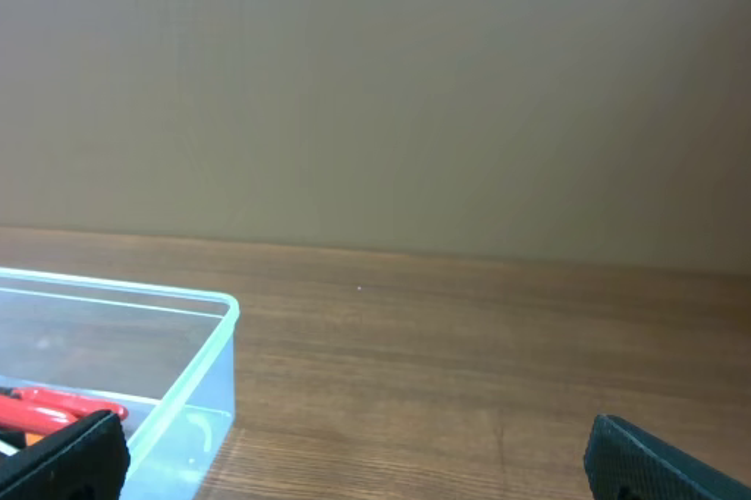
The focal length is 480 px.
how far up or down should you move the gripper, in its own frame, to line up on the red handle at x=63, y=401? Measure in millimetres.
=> 160 down
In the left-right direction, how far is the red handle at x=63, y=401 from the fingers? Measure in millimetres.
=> 212 left
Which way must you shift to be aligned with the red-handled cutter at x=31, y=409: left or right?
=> left
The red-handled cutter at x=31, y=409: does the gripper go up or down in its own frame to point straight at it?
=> down
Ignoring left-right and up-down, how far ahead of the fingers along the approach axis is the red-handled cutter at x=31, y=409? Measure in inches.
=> 6.7
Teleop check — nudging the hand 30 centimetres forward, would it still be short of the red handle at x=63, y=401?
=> No.
